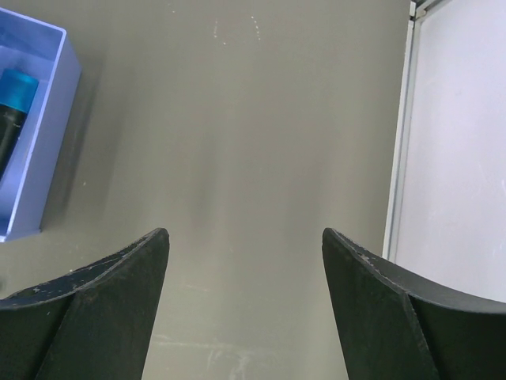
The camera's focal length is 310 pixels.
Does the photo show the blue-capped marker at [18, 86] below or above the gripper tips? The blue-capped marker at [18, 86] appears above the gripper tips in the photo.
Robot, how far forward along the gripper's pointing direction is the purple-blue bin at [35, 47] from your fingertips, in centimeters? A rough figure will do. 20 centimeters.
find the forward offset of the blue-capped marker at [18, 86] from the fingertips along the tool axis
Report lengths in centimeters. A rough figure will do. Close to 17 centimeters.
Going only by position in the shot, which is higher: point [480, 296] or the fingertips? In the shot, the fingertips appear higher than point [480, 296].
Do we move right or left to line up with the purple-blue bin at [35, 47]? left
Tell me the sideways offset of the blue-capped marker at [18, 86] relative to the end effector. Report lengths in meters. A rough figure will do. It's 0.21 meters to the left.
